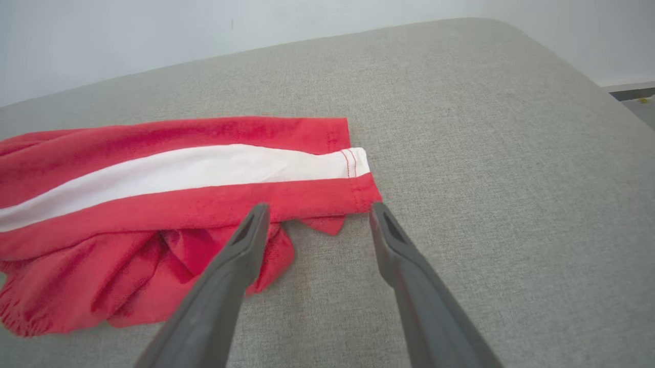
Input: Determine the additional camera distance of pixel 205,53 over pixel 391,255.
a: 0.444 m
b: 0.932 m
Output: a: 0.444 m
Input: Judging by depth only, is pixel 540,149 nearer to the viewer than pixel 65,325?
a: No
b: Yes
Output: a: No
Input: I want to know how far pixel 539,225 is from pixel 205,53.
a: 0.645 m
b: 1.398 m
Output: a: 0.645 m
Input: If you stretched a string from pixel 391,255 straight to pixel 117,65, how long would it be?
a: 0.739 m
b: 2.097 m
c: 0.439 m
d: 1.245 m
Output: a: 0.739 m
Input: closer one? pixel 539,225 / pixel 602,104
a: pixel 602,104
b: pixel 539,225
Output: b: pixel 539,225
Input: i need the depth for pixel 117,65
a: 0.287 m
b: 0.530 m
c: 0.977 m
d: 0.156 m
Output: b: 0.530 m
Input: Checking: how far is pixel 540,149 from pixel 65,325?
a: 0.596 m
b: 0.362 m
Output: b: 0.362 m
